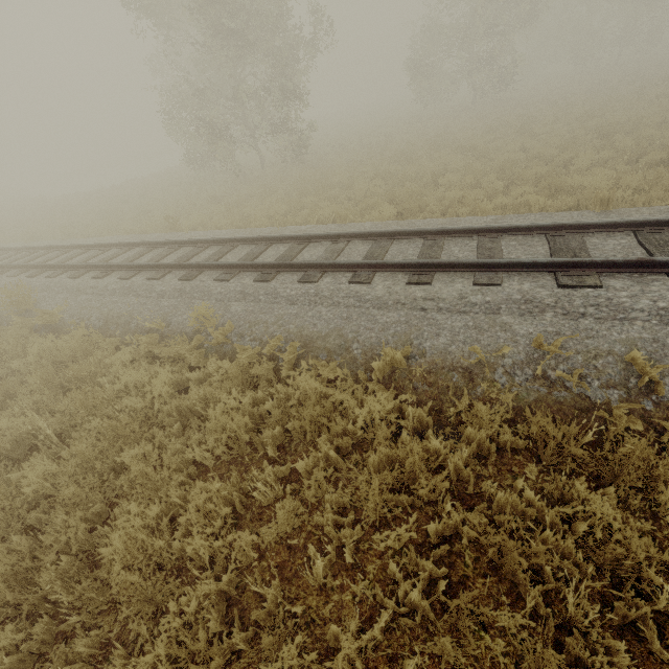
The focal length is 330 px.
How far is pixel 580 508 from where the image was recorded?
2.91 metres

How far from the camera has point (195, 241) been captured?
972cm

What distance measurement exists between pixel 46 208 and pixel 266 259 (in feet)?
90.0

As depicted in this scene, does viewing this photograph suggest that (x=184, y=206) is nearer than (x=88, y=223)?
Yes

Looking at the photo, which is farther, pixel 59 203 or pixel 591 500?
pixel 59 203

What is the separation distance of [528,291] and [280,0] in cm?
1916

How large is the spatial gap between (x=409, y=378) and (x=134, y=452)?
3.52 m

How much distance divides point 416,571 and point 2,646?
12.2ft

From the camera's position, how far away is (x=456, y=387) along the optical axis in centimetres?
439

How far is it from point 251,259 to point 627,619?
7977 millimetres

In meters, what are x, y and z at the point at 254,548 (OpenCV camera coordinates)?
(-0.83, 2.23, 3.48)

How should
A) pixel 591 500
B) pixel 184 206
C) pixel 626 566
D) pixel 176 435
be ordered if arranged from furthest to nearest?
pixel 184 206
pixel 176 435
pixel 591 500
pixel 626 566

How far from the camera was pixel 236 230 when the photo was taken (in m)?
11.0

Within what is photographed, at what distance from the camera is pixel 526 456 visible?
12.3 ft

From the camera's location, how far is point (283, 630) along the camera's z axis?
2.70 meters

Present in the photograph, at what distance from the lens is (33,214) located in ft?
78.0

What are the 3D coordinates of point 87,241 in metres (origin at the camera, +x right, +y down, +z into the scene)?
(-9.99, -3.74, 13.52)

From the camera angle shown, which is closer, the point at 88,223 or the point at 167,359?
the point at 167,359

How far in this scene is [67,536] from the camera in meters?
3.56

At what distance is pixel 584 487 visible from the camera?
3.08m

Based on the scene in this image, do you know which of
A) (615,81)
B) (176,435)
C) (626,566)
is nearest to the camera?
(626,566)
